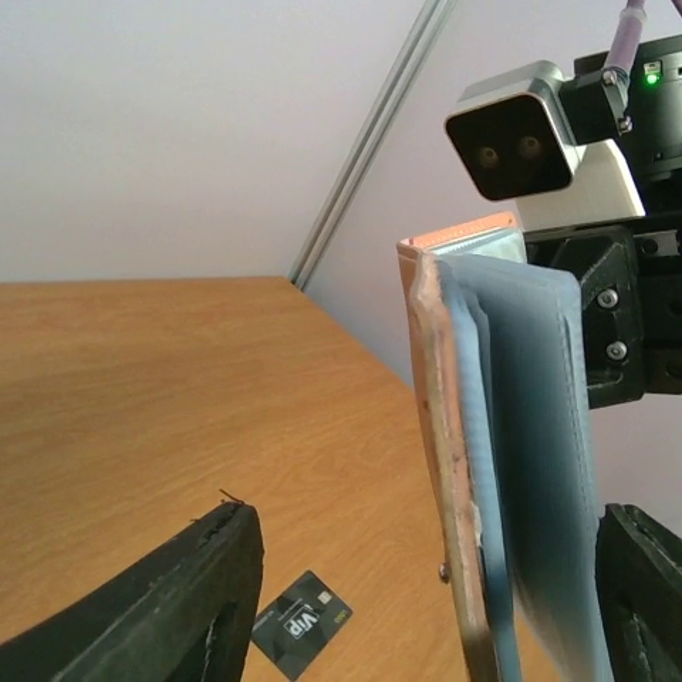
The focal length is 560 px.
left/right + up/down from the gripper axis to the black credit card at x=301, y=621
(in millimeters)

left by 102 / down by 325

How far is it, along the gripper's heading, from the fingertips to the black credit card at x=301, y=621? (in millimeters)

225

